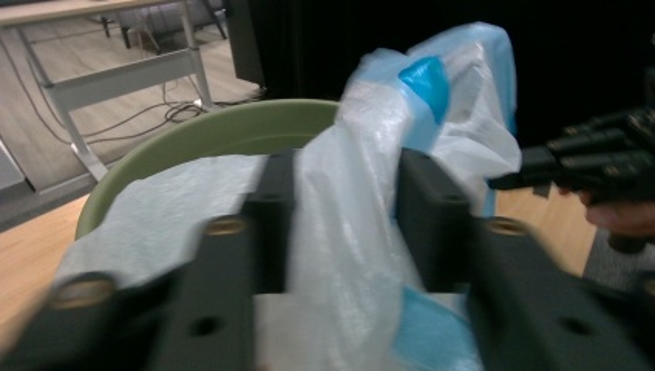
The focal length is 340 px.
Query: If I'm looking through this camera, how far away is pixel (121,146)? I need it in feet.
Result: Measured from the camera, pixel (121,146) is 5.9 feet away.
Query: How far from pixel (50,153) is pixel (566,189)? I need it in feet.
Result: The actual distance between pixel (566,189) and pixel (50,153) is close to 7.3 feet.
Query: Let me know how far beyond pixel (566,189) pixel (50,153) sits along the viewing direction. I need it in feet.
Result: The camera's distance to pixel (50,153) is greater than its distance to pixel (566,189) by 5.0 feet.
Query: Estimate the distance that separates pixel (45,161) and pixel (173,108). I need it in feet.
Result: The segment joining pixel (45,161) and pixel (173,108) has a length of 2.4 feet.
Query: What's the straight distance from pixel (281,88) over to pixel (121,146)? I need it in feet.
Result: As the crow flies, pixel (281,88) to pixel (121,146) is 3.1 feet.
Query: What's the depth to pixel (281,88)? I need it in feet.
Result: Measured from the camera, pixel (281,88) is 6.5 feet away.
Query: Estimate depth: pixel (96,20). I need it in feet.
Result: The range from the camera to pixel (96,20) is 13.3 feet.
